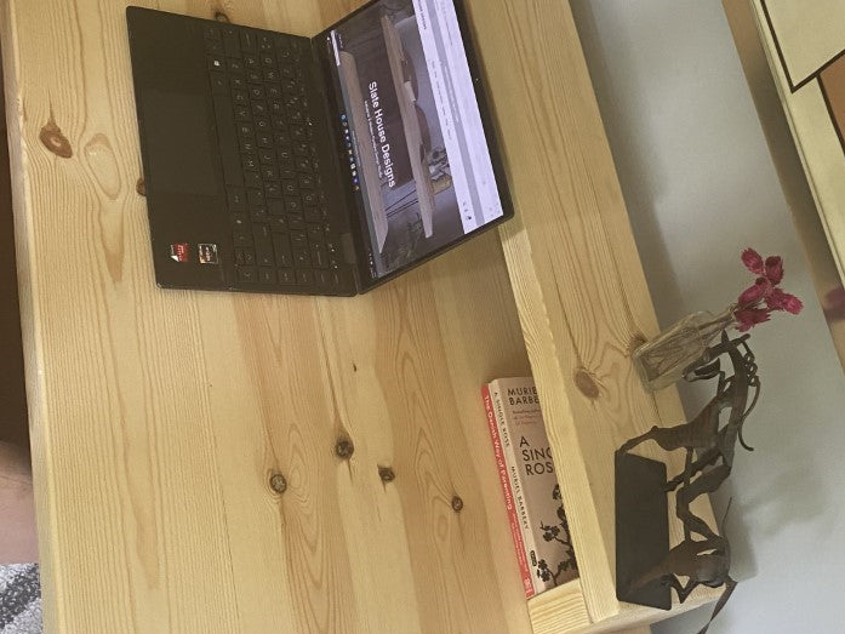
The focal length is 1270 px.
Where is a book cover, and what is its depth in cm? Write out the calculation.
Position in the image: (530, 483)
Edges: (507, 378), (551, 587)
Apparent size = sqrt((551 - 507)^2 + (587 - 378)^2) = 214 px
True size: about 20.8 cm
Depth = focal length * true size / apparent size = 1270 * 20.8 / 214 = 123.4 cm
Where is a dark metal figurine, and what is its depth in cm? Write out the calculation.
Position in the image: (688, 487)
Edges: (647, 603), (731, 340)
Apparent size = sqrt((731 - 647)^2 + (603 - 340)^2) = 276 px
True size: about 24.3 cm
Depth = focal length * true size / apparent size = 1270 * 24.3 / 276 = 111.8 cm
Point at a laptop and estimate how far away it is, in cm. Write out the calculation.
Position in the image: (315, 143)
Edges: (144, 172), (486, 114)
Apparent size = sqrt((486 - 144)^2 + (172 - 114)^2) = 347 px
True size: about 33.8 cm
Depth = focal length * true size / apparent size = 1270 * 33.8 / 347 = 123.7 cm
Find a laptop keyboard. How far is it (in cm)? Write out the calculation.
Position in the image: (272, 159)
Edges: (249, 32), (297, 290)
Apparent size = sqrt((297 - 249)^2 + (290 - 32)^2) = 262 px
True size: about 25.7 cm
Depth = focal length * true size / apparent size = 1270 * 25.7 / 262 = 124.6 cm
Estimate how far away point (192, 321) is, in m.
1.152
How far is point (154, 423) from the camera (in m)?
1.104
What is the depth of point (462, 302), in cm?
131.8
